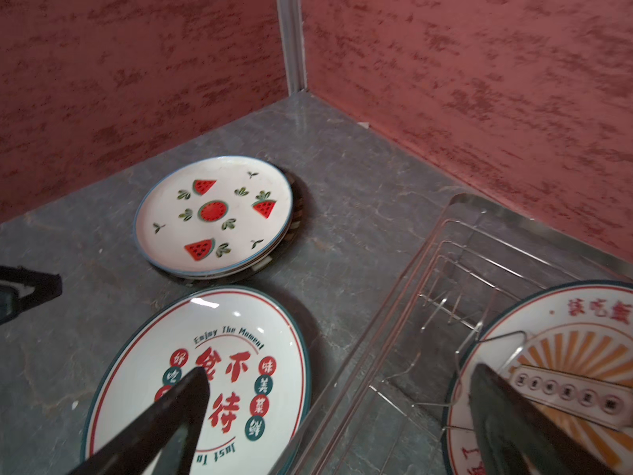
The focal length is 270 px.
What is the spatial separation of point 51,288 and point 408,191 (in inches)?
17.03

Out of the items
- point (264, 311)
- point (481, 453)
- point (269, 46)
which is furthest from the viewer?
point (269, 46)

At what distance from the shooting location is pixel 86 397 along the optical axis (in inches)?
11.56

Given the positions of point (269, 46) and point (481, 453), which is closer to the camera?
point (481, 453)

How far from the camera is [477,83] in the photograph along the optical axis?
361 mm

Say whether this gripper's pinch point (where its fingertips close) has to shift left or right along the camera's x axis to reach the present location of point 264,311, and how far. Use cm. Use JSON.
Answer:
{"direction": "left", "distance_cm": 6.3}

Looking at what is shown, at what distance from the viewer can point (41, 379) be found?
30.7 centimetres

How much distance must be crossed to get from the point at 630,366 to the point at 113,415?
398 millimetres

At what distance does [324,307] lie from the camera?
1.080 feet

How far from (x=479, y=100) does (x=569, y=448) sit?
431mm

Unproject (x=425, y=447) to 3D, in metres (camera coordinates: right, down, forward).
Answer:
(0.101, 0.182, 0.244)

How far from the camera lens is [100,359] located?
0.315 meters

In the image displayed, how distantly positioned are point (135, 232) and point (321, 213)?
247 mm

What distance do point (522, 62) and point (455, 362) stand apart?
34.7 centimetres

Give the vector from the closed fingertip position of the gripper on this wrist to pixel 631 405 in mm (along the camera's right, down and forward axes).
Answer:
(169, 39, 42)

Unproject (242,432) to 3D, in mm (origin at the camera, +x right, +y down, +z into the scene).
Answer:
(-67, 167, 254)

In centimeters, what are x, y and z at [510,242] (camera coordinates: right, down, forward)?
(27.9, 0.6, 36.4)

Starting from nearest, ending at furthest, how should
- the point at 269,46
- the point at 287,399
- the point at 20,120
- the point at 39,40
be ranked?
the point at 287,399
the point at 39,40
the point at 20,120
the point at 269,46

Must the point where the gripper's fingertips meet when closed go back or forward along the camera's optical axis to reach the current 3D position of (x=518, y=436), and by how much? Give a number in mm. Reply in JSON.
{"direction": "back", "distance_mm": 30}

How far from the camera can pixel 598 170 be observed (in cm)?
30.3

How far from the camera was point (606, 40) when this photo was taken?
0.245 metres

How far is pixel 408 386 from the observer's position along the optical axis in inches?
10.76

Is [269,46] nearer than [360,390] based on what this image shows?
No

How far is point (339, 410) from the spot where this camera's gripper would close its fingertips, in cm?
20.7

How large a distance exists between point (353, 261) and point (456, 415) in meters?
0.193

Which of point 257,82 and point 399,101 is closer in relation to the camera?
point 399,101

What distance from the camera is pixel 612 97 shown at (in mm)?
261
